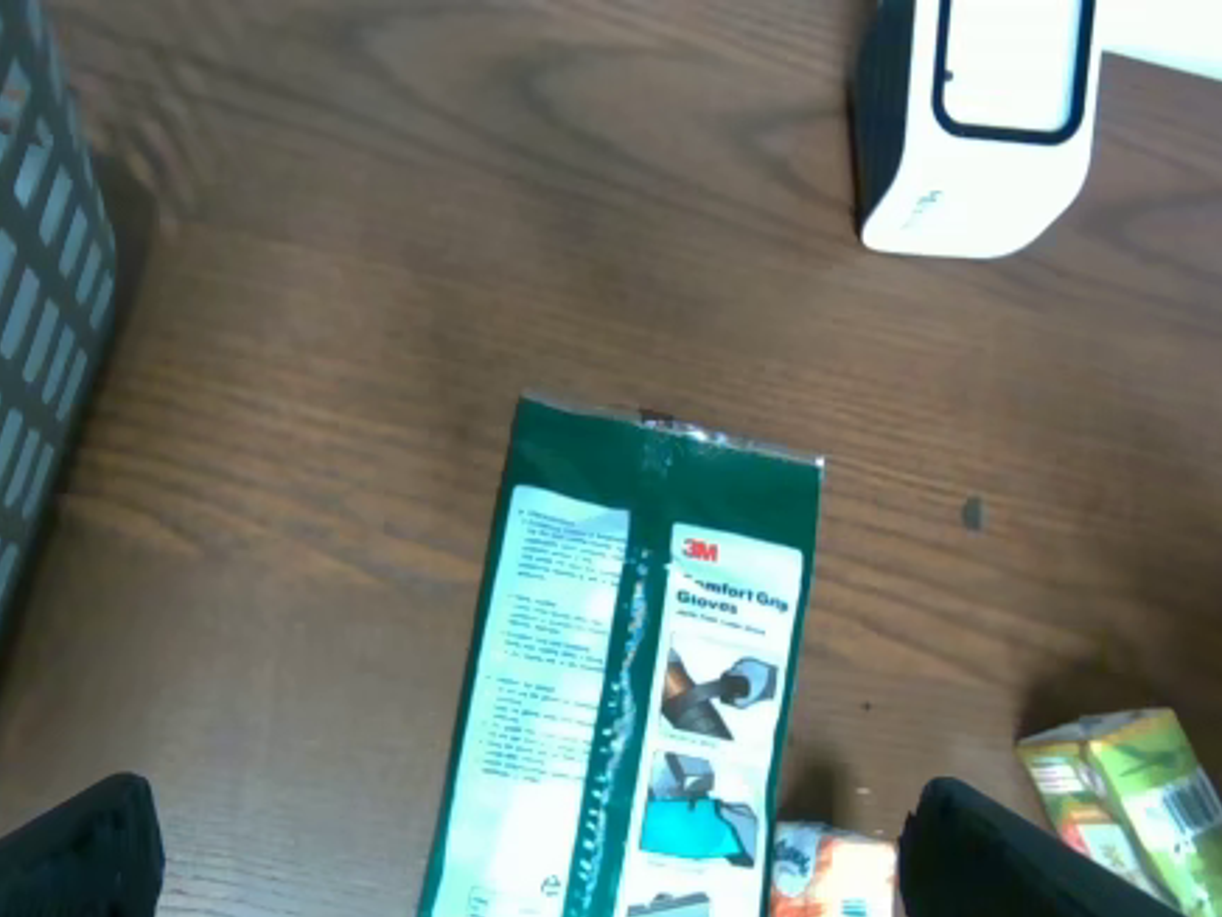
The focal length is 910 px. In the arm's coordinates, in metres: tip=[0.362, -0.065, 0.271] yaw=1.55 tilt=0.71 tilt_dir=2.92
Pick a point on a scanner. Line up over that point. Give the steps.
Scanner: pixel (979, 113)
Where the gripper would land: (402, 748)
Offset right in the picture ≈ 0.231 m
Offset up in the picture ≈ 0.266 m
Picture right, in the arm's axes = (cos(yaw), sin(yaw)) = (cos(1.55), sin(1.55)) = (0.021, 1.000)
Picture up, in the arm's axes = (-sin(yaw), cos(yaw)) = (-1.000, 0.021)
Move = offset right × picture right + offset up × picture up = 0.231 × (0.021, 1.000) + 0.266 × (-1.000, 0.021) = (-0.261, 0.237) m
Goal = tip + move = (0.362, -0.065) + (-0.261, 0.237) = (0.101, 0.172) m
Length of the move = √((-0.261)² + 0.237²) = 0.353 m
Already lined up (within 0.02 m)? 0.353 ≥ 0.02, so no
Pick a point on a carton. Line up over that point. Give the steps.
Carton: pixel (1150, 814)
Where the gripper would land: (402, 748)
Offset right in the picture ≈ 0.279 m
Offset up in the picture ≈ -0.021 m
Picture right, in the arm's axes = (cos(yaw), sin(yaw)) = (cos(1.55), sin(1.55)) = (0.021, 1.000)
Picture up, in the arm's axes = (-sin(yaw), cos(yaw)) = (-1.000, 0.021)
Move = offset right × picture right + offset up × picture up = 0.279 × (0.021, 1.000) + (-0.021) × (-1.000, 0.021) = (0.027, 0.279) m
Goal = tip + move = (0.362, -0.065) + (0.027, 0.279) = (0.389, 0.214) m
Length of the move = √(0.027² + 0.279²) = 0.280 m
Already lined up (within 0.02 m)? 0.280 ≥ 0.02, so no
